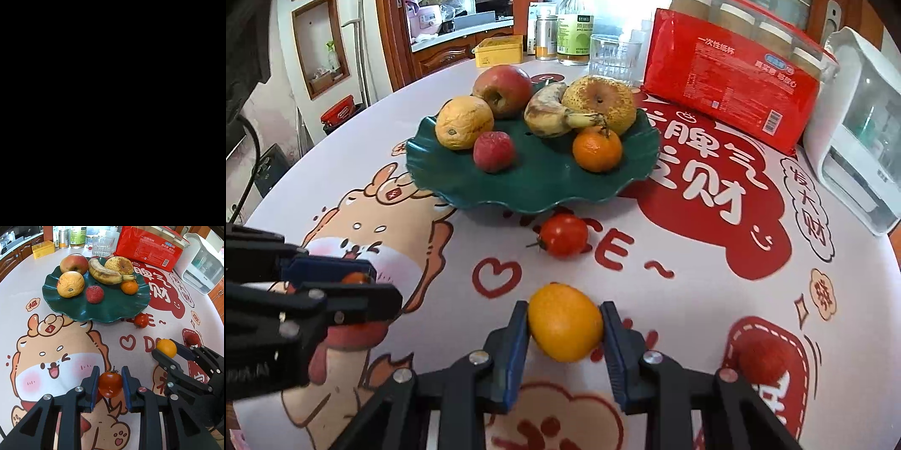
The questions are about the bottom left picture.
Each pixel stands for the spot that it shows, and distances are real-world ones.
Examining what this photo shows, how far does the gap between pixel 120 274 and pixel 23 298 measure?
23.1 cm

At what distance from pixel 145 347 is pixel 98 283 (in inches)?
6.71

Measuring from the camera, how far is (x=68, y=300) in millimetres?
180

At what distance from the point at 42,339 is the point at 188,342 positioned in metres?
0.309

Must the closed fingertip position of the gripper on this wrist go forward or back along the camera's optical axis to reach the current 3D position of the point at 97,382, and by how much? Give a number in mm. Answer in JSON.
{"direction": "back", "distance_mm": 34}

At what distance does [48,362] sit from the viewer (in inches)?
5.47

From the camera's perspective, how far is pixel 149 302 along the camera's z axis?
23.9 centimetres

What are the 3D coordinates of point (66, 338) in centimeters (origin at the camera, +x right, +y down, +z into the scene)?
(-7.5, 0.0, 16.1)

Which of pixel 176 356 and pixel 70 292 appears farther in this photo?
pixel 176 356

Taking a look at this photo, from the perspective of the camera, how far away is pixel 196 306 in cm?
31.4

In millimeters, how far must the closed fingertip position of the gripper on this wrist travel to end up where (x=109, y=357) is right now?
36

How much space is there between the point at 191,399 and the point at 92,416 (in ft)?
0.430

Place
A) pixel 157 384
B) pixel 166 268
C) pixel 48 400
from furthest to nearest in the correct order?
pixel 166 268, pixel 157 384, pixel 48 400

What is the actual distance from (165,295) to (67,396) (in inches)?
13.12

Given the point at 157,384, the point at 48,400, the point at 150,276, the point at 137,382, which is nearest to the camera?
the point at 48,400

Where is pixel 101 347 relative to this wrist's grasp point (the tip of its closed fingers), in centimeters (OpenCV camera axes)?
(-1.2, -2.6, 3.8)

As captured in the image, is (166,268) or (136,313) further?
(166,268)

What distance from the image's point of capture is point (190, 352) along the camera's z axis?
0.430ft

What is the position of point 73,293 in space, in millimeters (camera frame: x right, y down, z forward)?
(-69, -83, 174)

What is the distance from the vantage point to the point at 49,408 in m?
0.050

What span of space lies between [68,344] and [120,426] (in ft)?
0.506

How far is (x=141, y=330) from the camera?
0.644 ft

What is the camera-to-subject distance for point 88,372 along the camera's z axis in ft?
0.482

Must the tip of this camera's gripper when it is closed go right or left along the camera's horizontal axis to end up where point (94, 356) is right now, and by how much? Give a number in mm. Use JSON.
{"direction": "left", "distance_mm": 23}

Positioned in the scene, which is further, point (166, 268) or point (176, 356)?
point (166, 268)

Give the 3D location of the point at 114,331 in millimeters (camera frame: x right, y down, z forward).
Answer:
(5, -12, 184)

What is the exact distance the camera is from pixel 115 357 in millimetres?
164
